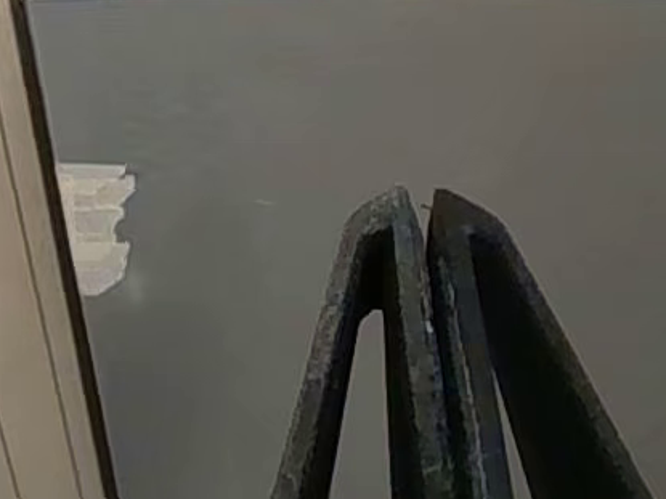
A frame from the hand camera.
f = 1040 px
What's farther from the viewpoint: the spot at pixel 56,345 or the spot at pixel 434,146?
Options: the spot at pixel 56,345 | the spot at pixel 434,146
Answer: the spot at pixel 56,345
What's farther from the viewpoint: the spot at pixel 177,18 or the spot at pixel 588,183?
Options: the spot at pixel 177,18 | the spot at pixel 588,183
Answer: the spot at pixel 588,183
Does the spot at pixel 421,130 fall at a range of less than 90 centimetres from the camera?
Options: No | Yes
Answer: Yes
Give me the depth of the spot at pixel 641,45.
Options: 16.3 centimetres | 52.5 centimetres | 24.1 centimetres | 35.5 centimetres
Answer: 52.5 centimetres
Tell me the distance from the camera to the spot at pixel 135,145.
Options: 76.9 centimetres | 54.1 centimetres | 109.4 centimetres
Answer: 54.1 centimetres
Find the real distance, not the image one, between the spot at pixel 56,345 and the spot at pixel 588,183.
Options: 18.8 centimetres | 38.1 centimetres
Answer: 38.1 centimetres
